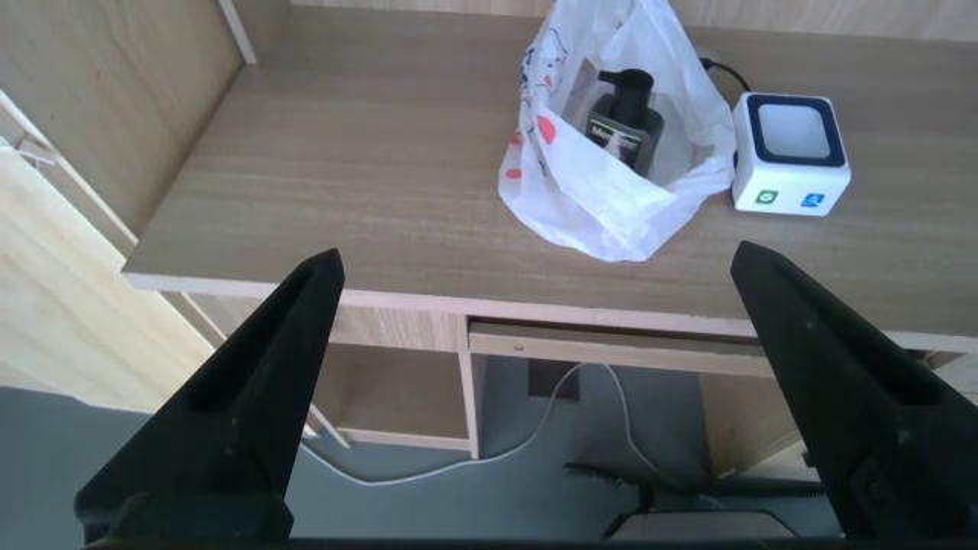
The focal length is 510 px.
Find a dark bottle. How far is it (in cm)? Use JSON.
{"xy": [622, 129], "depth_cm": 42.6}
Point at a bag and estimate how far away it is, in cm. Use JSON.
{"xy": [596, 208], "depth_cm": 42.2}
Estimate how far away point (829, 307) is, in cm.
9.7
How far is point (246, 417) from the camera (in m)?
0.081
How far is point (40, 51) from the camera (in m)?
0.385
